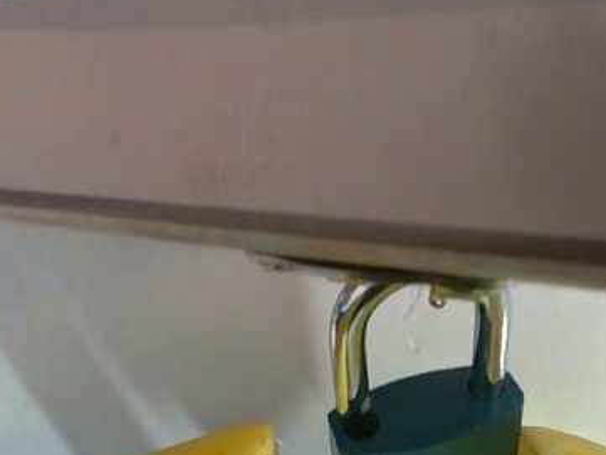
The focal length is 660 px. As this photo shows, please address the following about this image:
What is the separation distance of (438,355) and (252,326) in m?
0.05

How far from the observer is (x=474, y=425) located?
3.12 inches

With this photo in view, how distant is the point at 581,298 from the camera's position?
0.385 ft

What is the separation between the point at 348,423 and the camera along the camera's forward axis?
0.276 feet

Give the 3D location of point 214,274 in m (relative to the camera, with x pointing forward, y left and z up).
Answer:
(0.160, 0.021, -0.011)

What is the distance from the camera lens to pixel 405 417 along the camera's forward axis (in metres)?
0.08

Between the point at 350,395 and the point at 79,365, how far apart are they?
124mm

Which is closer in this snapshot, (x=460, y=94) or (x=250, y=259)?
(x=460, y=94)

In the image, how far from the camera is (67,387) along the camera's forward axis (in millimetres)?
192

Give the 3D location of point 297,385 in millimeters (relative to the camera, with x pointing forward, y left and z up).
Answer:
(153, 1, -36)

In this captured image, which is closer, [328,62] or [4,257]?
[328,62]

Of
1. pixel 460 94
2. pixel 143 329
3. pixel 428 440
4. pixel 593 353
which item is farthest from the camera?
pixel 143 329

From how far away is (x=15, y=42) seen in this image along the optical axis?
0.06 m

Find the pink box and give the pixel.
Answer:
(390, 123)

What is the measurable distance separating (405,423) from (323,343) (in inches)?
2.60

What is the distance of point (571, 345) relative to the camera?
0.12 metres

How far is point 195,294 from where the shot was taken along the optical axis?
164 mm
